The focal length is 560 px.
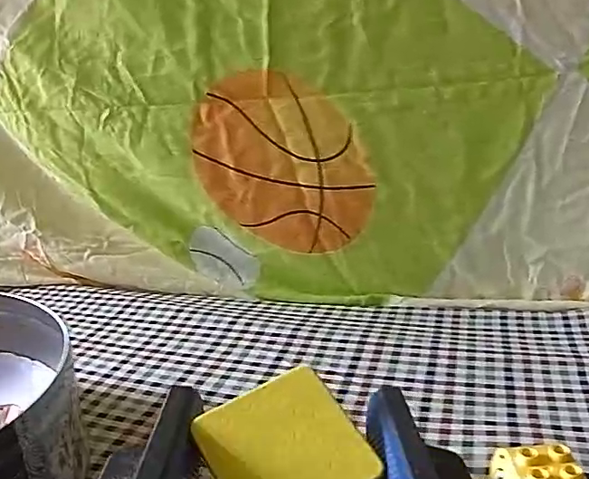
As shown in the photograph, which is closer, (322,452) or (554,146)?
(322,452)

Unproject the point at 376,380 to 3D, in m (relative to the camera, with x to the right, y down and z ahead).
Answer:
(0.057, 0.097, 0.371)

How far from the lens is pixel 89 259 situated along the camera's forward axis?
1.799 ft

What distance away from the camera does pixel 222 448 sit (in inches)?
3.87

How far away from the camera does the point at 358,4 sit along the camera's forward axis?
41.5 cm

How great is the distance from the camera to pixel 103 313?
493 mm

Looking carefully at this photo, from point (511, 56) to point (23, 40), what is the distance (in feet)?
1.447

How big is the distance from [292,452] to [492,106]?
1.274ft

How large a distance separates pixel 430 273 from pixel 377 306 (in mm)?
57

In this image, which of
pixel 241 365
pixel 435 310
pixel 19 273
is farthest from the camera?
pixel 19 273

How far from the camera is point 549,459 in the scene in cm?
21.2

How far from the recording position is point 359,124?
0.443 m

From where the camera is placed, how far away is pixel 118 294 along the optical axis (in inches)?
21.14

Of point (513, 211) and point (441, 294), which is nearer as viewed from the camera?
point (513, 211)

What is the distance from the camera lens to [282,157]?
462 millimetres

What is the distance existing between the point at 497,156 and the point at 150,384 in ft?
1.053

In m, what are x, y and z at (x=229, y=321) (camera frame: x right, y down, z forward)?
(-0.056, 0.070, 0.470)
